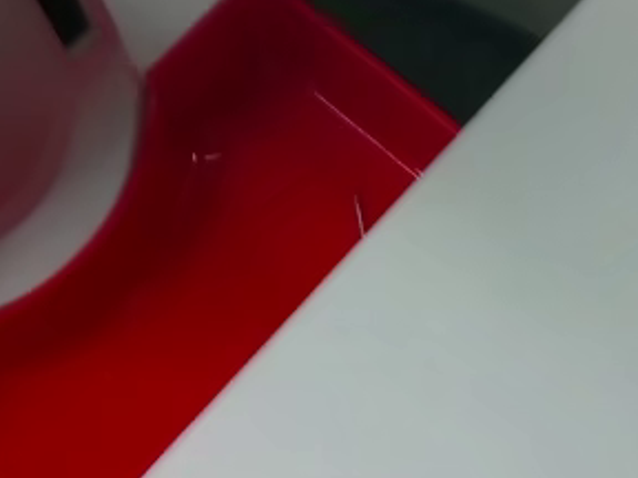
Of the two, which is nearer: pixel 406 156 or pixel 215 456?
pixel 215 456

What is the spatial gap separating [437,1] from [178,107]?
0.39 m

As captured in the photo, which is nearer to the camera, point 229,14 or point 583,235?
point 583,235

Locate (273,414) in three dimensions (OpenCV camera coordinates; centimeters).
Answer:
(-0.8, 3.1, 23.7)

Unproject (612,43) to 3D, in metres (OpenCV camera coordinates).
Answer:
(0.056, -0.038, 0.254)

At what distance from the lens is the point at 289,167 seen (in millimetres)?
779

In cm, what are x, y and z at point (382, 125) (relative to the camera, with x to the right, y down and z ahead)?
(3.6, -6.5, 77.1)

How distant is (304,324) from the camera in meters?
0.24

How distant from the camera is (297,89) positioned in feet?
2.58

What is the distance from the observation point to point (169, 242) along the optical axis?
769 millimetres

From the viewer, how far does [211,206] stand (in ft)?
2.54

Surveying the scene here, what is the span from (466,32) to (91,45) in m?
0.51

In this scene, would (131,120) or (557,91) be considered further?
(131,120)

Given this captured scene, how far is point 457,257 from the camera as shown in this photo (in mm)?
243

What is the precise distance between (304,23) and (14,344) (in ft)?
0.77

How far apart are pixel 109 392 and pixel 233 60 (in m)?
0.20

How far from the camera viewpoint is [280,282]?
2.488 feet

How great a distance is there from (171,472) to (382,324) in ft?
0.15

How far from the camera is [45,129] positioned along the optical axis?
655 millimetres

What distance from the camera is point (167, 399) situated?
2.429ft

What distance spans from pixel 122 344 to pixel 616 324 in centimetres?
54.1
